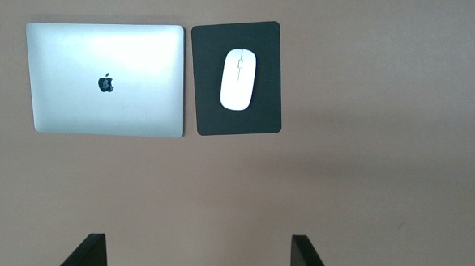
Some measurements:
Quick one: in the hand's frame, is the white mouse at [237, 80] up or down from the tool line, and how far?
0.122m up
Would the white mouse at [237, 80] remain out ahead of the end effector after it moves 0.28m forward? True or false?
true
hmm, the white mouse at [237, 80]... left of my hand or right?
right
